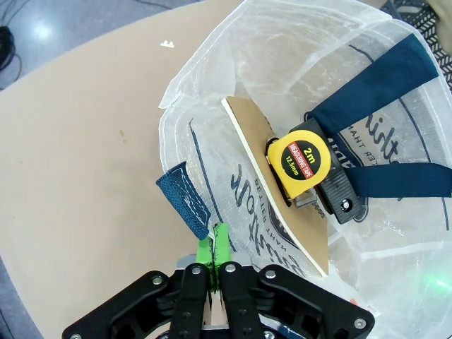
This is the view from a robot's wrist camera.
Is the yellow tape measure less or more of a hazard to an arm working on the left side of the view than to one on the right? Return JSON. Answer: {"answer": "less"}
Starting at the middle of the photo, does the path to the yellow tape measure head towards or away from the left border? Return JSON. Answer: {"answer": "away from"}
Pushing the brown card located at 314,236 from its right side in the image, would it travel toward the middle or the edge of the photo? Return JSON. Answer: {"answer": "the middle"}
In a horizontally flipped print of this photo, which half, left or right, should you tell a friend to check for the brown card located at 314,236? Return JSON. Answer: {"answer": "left"}
